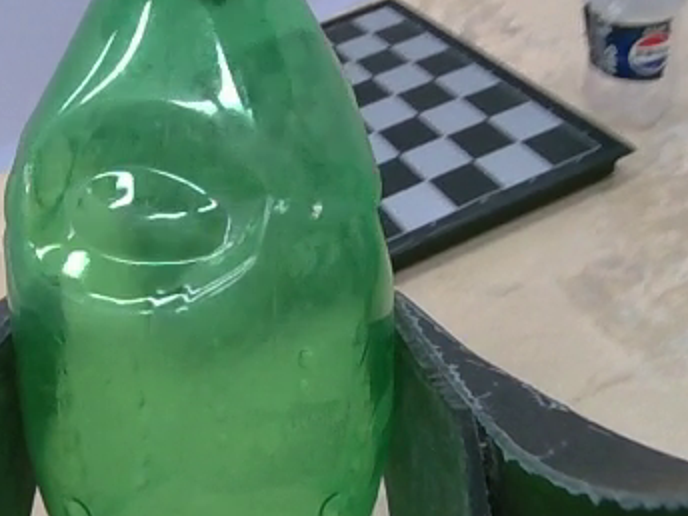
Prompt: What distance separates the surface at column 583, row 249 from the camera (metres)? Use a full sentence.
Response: The range from the camera to the surface at column 583, row 249 is 0.480 m.

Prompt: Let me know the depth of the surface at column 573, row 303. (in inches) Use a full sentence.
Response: Along the camera's viewing axis, the surface at column 573, row 303 is 17.8 in out.

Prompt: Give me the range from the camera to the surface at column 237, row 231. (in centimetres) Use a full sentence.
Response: Relative to the camera, the surface at column 237, row 231 sits at a depth of 9.9 cm.

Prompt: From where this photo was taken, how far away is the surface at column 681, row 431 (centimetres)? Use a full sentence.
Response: The z-distance from the camera to the surface at column 681, row 431 is 38.7 cm.

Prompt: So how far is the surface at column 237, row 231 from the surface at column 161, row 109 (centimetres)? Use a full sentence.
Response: The segment joining the surface at column 237, row 231 and the surface at column 161, row 109 has a length of 1.8 cm.

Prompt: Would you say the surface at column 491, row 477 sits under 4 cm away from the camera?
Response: No.

